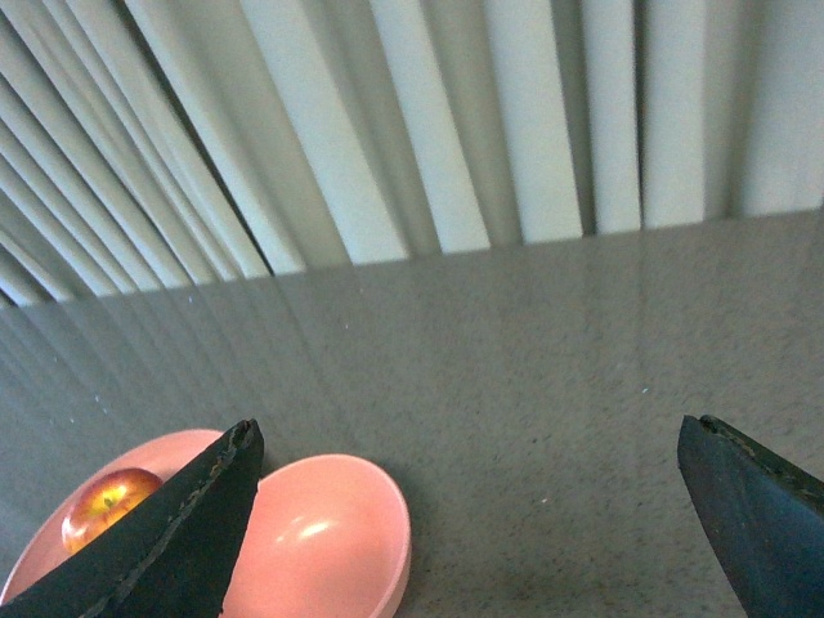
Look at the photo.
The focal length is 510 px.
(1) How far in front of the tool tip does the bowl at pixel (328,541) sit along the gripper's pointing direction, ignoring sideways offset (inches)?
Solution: 6.1 inches in the pointing direction.
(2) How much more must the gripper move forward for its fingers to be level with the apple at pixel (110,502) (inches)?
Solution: 6.8 inches more.
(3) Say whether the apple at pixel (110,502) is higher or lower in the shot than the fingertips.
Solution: In the shot, the apple at pixel (110,502) appears lower than the fingertips.
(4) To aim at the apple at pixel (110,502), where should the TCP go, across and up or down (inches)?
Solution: About 8.9 inches to the left and 9.1 inches down.
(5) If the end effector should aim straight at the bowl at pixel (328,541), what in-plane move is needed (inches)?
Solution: 2.6 inches to the left and 9.7 inches down to line up with the bowl at pixel (328,541).
